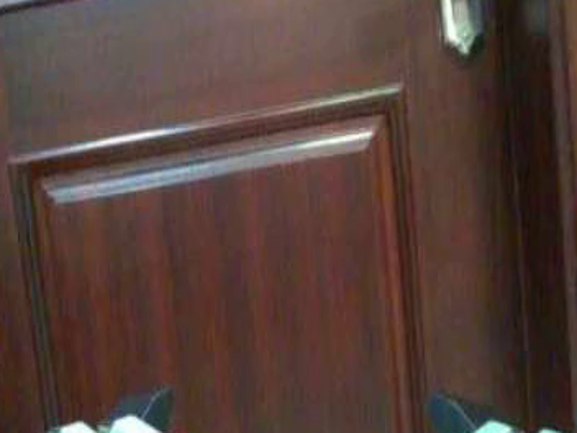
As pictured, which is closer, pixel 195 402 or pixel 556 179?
pixel 556 179

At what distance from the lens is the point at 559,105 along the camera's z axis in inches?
20.01

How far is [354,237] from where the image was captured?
2.018 feet

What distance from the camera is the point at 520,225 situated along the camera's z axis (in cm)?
59.2

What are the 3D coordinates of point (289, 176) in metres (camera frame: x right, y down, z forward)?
(0.000, -0.034, 0.611)

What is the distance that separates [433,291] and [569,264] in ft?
0.490

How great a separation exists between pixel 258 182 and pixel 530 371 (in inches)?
13.39

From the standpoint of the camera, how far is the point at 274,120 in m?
0.607

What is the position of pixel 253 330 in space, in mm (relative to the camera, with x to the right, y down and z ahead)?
(-41, 99, 621)

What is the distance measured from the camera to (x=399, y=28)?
1.975 feet

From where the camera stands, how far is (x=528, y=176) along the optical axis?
564 mm

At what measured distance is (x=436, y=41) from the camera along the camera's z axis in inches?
23.71

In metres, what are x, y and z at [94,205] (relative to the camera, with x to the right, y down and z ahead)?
(-0.224, -0.009, 0.608)

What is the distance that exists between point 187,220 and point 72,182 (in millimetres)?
136

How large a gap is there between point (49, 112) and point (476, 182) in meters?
0.487

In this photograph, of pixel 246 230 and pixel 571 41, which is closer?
pixel 571 41

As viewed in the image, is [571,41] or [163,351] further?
[163,351]

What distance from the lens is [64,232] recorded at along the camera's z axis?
0.609 meters

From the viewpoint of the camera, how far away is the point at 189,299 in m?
0.617

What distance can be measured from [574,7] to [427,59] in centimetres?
15.4

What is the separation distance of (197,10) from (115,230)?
0.687 feet
